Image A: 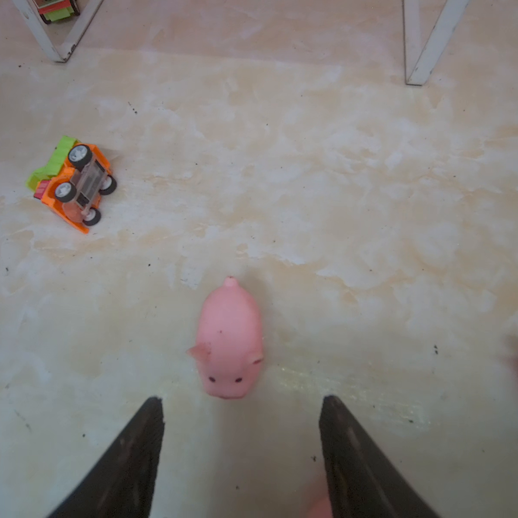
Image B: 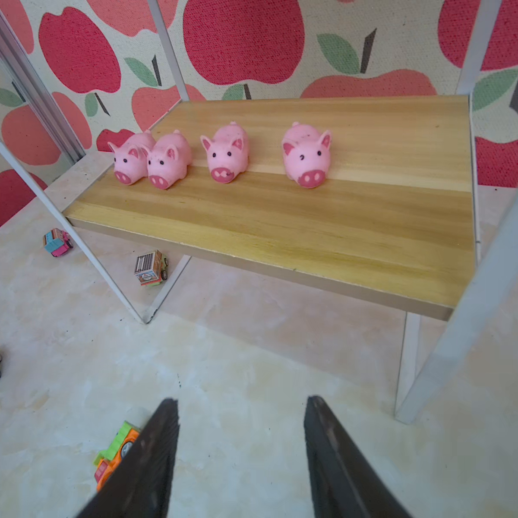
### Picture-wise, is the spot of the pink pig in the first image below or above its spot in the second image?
Below.

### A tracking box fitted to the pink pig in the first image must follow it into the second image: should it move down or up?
Up.

